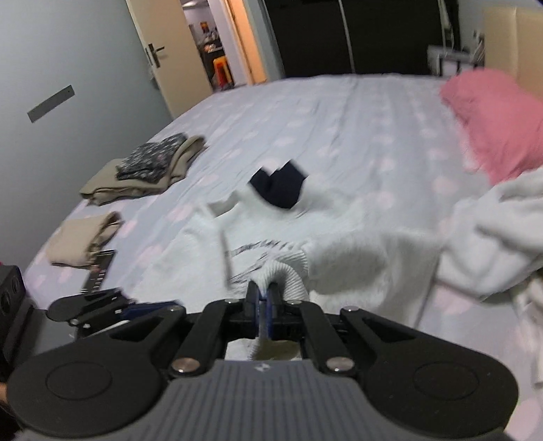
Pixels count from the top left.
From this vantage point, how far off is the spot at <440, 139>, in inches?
25.7in
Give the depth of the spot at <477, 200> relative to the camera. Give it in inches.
14.8in
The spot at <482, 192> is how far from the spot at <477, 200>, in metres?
0.145m
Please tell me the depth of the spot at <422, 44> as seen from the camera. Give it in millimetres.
1503mm
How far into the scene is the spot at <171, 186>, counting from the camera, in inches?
31.1in
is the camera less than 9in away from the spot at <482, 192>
No
